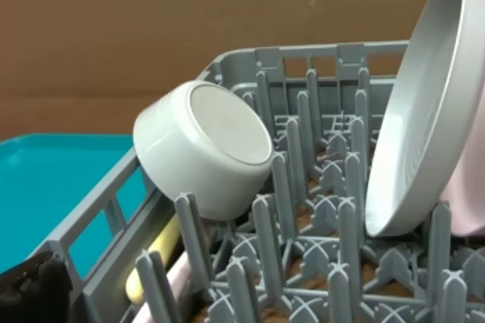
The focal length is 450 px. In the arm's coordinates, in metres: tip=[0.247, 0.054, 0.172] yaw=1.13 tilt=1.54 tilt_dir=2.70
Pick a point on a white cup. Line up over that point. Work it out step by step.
White cup: pixel (203, 141)
Going straight down, the gripper lands: below the picture
Error right in the picture ≈ -0.062 m
Error up in the picture ≈ 0.203 m
Picture right, in the arm's axes = (cos(yaw), sin(yaw)) = (cos(1.13), sin(1.13)) = (0.427, 0.904)
Picture up, in the arm's axes = (-sin(yaw), cos(yaw)) = (-0.904, 0.427)
Move = error right · picture right + error up · picture up = -0.062 · (0.427, 0.904) + 0.203 · (-0.904, 0.427) = (-0.210, 0.031) m
Goal = tip + move = (0.247, 0.054) + (-0.210, 0.031) = (0.037, 0.085) m
Length of the move = √((-0.210)² + 0.031²) = 0.212 m
Already lined up (within 0.02 m)? 0.212 ≥ 0.02, so no
